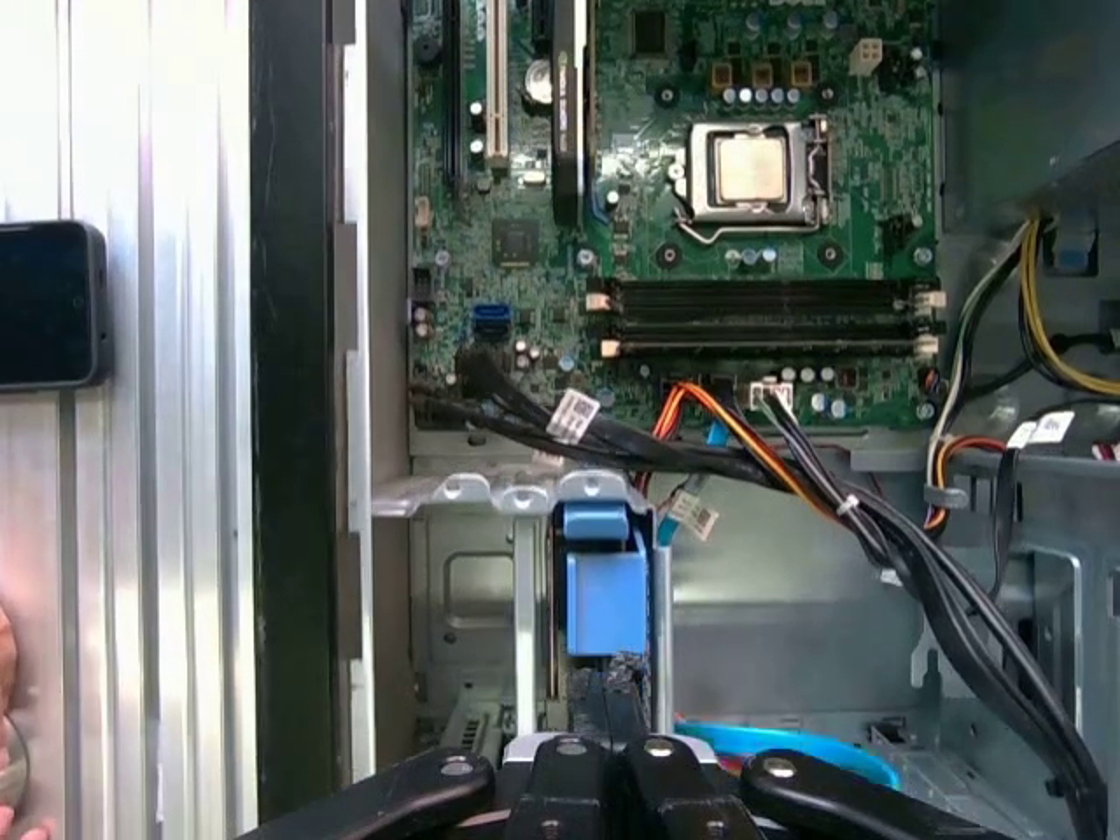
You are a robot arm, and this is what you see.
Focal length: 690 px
Q1. what length is the blue bracket at <608, 581>
Use m. No need to be exact.
A1. 0.04

Q2. Give me the width of the blue bracket at <608, 581>, please. Use m. No need to be exact.
A2. 0.02

Q3. how far away is the board at <487, 240> from the blue bracket at <608, 581>
Use m. No need to be exact.
A3. 0.19

Q4. What's farther from the viewpoint: the board at <487, 240> or the blue bracket at <608, 581>?
A4. board

